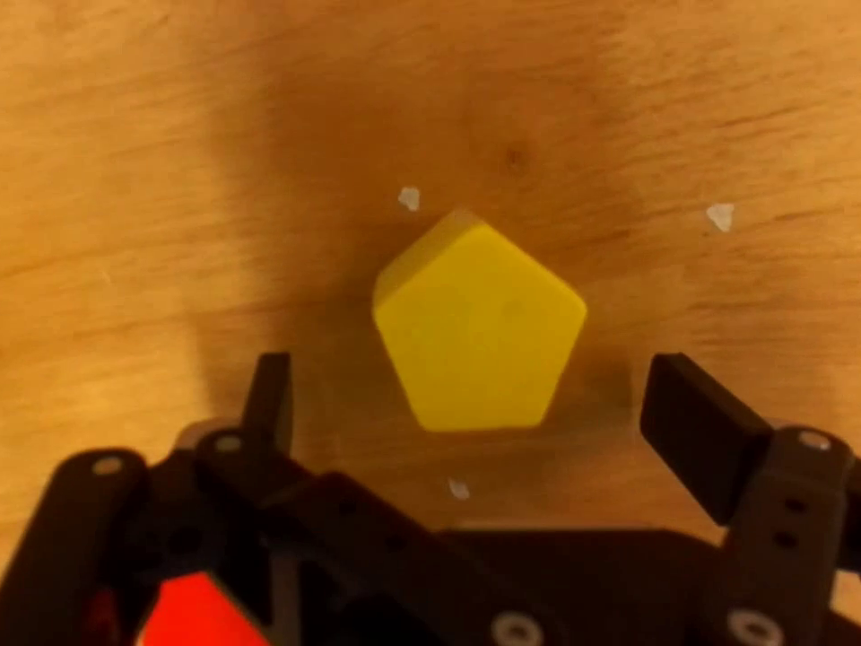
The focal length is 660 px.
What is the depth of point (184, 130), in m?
0.154
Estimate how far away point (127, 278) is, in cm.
16.3
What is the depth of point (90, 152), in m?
0.156
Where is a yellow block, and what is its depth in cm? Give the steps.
Position in the image: (480, 317)
Edges: (412, 410), (528, 256)
Size in the image = sqrt((528 - 412)^2 + (410 - 256)^2) = 193 px
Real size ≈ 3.6 cm
Depth = focal length * real size / size in the image = 660 * 3.6 / 193 = 12.3 cm
